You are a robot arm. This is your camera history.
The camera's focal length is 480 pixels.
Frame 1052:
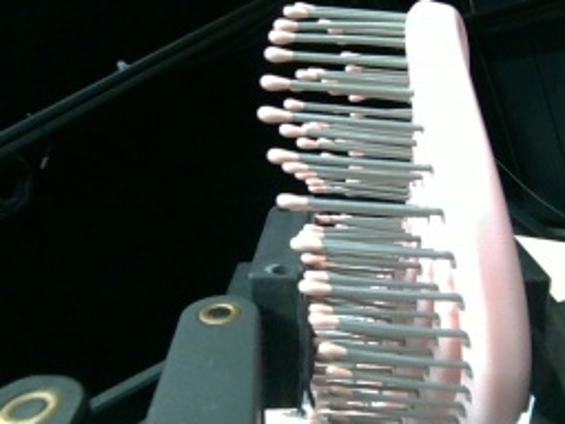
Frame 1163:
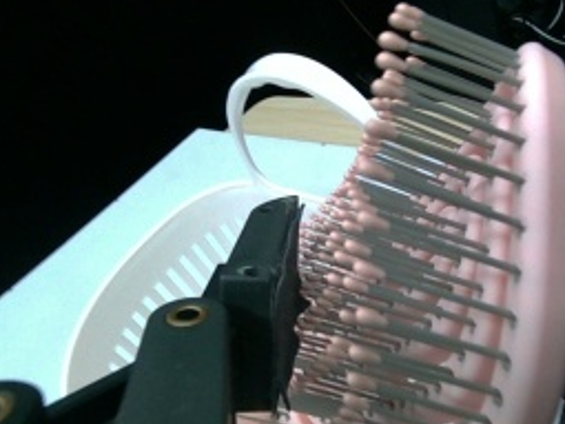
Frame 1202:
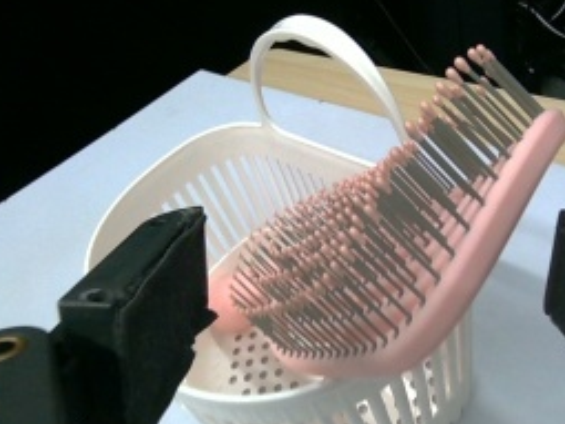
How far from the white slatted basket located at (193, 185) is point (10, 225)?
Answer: 266 millimeters
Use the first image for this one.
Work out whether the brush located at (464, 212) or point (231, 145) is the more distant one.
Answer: Point (231, 145)
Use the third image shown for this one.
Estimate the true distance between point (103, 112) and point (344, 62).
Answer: 972 millimeters
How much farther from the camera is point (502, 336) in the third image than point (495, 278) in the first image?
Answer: 162 millimeters
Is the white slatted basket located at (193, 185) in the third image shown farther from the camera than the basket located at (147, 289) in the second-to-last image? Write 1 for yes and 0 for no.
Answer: 1
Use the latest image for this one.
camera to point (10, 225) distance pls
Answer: 440 millimeters
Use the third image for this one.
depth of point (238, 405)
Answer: 138 millimeters
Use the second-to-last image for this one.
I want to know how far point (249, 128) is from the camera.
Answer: 540 millimeters
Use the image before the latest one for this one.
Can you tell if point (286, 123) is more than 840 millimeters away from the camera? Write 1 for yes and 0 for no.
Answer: 0
